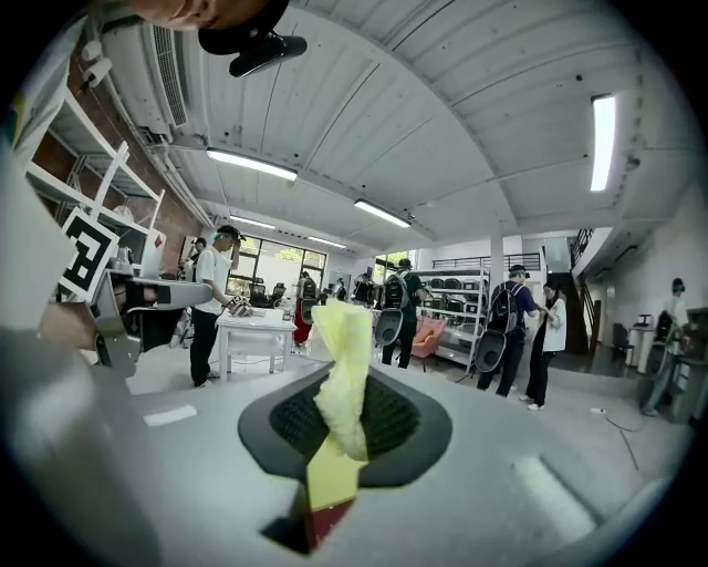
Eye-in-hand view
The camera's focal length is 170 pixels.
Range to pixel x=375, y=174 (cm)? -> around 218.0 centimetres
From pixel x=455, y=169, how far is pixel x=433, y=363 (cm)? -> around 308.2 centimetres
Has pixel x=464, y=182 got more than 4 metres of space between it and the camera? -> no
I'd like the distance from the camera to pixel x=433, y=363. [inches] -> around 104.0 inches
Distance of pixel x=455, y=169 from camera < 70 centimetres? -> no
